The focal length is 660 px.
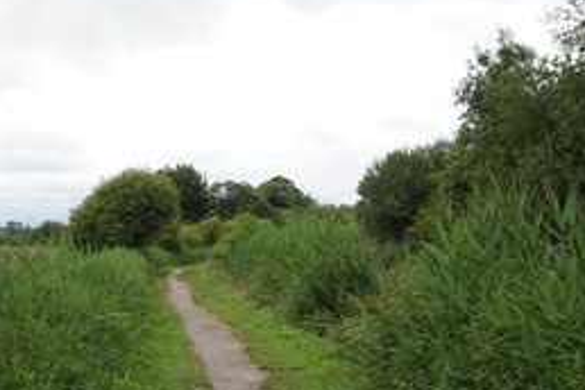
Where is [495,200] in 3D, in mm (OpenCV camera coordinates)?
(2077, 100, 7033)

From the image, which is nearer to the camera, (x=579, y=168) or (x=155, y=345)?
(x=579, y=168)

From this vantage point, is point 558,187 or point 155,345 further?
point 155,345

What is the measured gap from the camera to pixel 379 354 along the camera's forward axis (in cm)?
749

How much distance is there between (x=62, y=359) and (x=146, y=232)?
21853mm

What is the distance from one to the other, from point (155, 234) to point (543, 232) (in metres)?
23.7

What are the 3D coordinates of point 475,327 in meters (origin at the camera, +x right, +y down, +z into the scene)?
(1.55, 1.15, 5.62)

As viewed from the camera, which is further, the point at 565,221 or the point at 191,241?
the point at 191,241

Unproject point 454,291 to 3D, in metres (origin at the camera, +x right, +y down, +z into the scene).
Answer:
(1.54, 0.94, 6.32)

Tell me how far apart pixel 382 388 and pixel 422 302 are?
1037 mm

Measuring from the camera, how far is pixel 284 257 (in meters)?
14.7

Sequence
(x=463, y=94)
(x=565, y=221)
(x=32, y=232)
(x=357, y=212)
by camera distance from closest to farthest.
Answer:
(x=565, y=221) < (x=32, y=232) < (x=463, y=94) < (x=357, y=212)

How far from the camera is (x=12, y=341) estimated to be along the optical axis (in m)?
6.29

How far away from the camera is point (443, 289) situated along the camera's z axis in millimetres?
6530

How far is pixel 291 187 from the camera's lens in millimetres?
71338

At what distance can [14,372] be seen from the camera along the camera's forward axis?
5.67 metres

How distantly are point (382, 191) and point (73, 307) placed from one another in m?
9.84

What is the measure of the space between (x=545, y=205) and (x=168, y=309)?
10.4 metres

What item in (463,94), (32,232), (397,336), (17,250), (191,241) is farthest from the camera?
(191,241)

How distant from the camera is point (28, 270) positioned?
26.7ft

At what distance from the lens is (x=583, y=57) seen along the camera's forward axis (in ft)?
29.2

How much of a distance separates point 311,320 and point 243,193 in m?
44.4

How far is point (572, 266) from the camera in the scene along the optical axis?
15.8 ft
